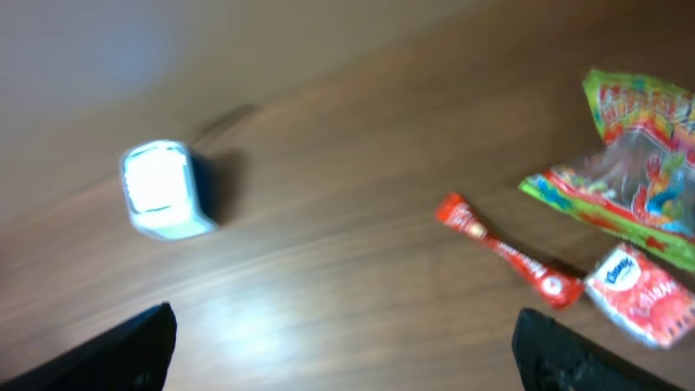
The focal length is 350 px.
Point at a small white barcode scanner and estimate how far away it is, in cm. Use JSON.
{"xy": [165, 174], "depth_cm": 47.4}
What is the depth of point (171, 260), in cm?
52.8
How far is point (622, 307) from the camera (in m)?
0.288
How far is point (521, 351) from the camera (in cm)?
9.1
